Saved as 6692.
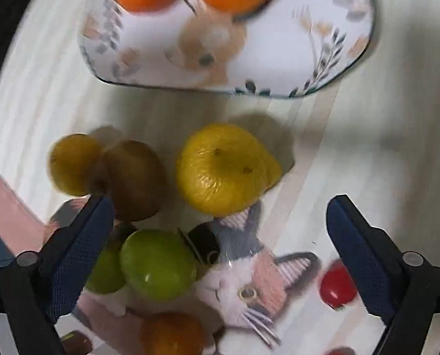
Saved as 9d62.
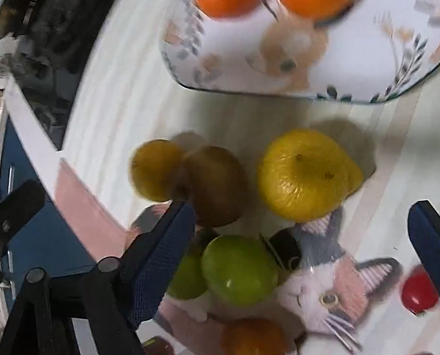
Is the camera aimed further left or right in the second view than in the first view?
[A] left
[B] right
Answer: [A]
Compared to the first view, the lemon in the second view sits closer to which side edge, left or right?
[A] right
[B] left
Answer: [A]
